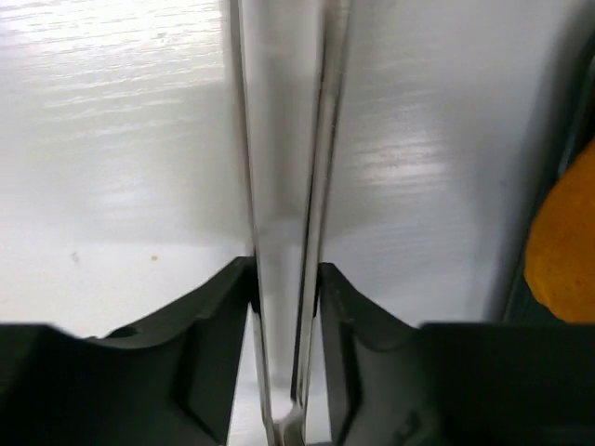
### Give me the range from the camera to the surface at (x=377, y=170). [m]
0.144 meters.

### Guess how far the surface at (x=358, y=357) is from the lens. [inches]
2.4 inches.

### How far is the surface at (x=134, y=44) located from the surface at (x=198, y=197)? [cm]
5.7 centimeters.

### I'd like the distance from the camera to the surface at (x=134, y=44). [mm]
114 millimeters.

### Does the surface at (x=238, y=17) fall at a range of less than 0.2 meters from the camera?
Yes.

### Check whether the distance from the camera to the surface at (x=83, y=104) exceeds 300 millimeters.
No.

